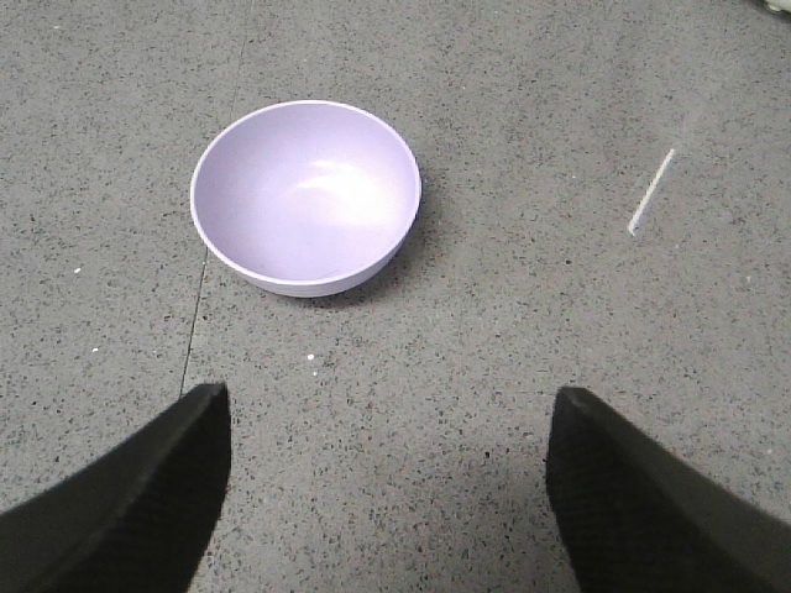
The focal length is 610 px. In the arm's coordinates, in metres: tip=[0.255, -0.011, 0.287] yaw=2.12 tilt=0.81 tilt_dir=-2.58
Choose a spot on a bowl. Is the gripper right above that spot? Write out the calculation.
Bowl: pixel (305, 190)
Where the gripper would land: (387, 518)
Gap right in the picture: about -0.058 m
Gap up in the picture: about 0.201 m
Picture right, in the arm's axes = (cos(yaw), sin(yaw)) = (cos(2.12), sin(2.12)) = (-0.522, 0.853)
Picture up, in the arm's axes = (-sin(yaw), cos(yaw)) = (-0.853, -0.522)
Move = gap right * picture right + gap up * picture up = -0.058 * (-0.522, 0.853) + 0.201 * (-0.853, -0.522) = (-0.141, -0.154) m
Target = tip + move = (0.255, -0.011) + (-0.141, -0.154) = (0.114, -0.165) m
Length of the move = sqrt((-0.141)^2 + (-0.154)^2) = 0.209 m
Lined up (within 0.02 m)? 0.209 >= 0.02, so no
